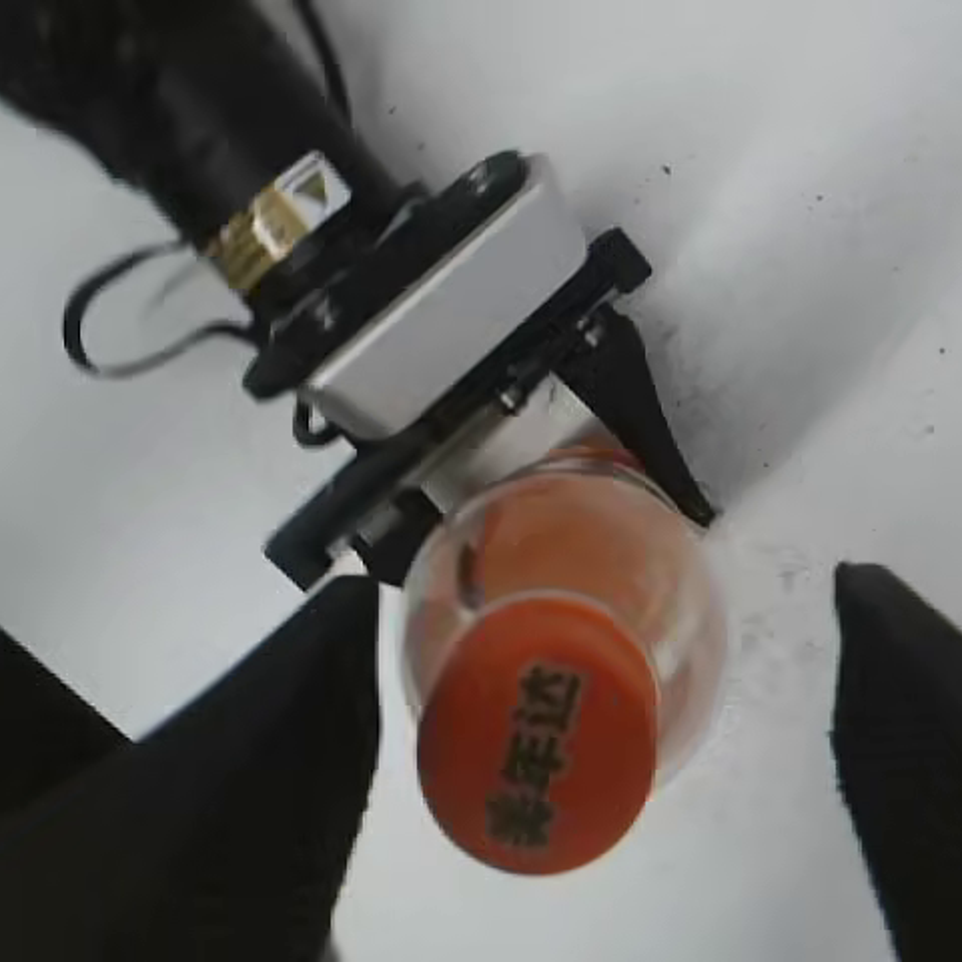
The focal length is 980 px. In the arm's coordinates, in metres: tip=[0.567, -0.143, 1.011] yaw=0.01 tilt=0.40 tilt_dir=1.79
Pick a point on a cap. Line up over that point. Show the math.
Cap: pixel (538, 740)
Where the gripper would land: (608, 650)
Error right in the image: about -0.007 m
Error up in the image: about -0.008 m
Image right, in the arm's axes = (cos(yaw), sin(yaw)) = (cos(0.01), sin(0.01)) = (1.000, 0.010)
Image up, in the arm's axes = (-sin(yaw), cos(yaw)) = (-0.010, 1.000)
Move = error right * image right + error up * image up = -0.007 * (1.000, 0.010) + (-0.008) * (-0.010, 1.000) = (-0.007, -0.008) m
Goal = tip + move = (0.567, -0.143) + (-0.007, -0.008) = (0.560, -0.151) m
Distance to move = sqrt((-0.007)^2 + (-0.008)^2) = 0.011 m
Lined up to begin with (within 0.02 m)? 0.011 < 0.02, so yes
